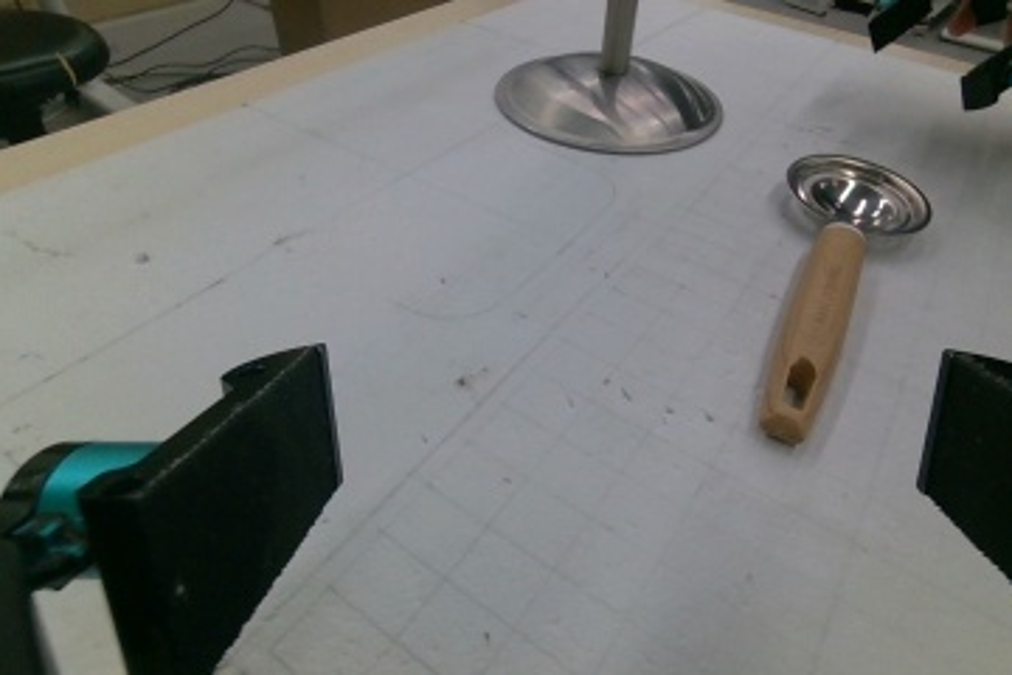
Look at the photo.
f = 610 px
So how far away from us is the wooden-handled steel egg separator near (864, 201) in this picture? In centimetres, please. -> Approx. 31.9 cm
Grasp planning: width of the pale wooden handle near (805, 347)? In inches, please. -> Approx. 0.8 in
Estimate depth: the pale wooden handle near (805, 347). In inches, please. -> Approx. 8.8 in
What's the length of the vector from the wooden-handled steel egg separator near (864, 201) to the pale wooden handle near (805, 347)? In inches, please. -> Approx. 5.5 in
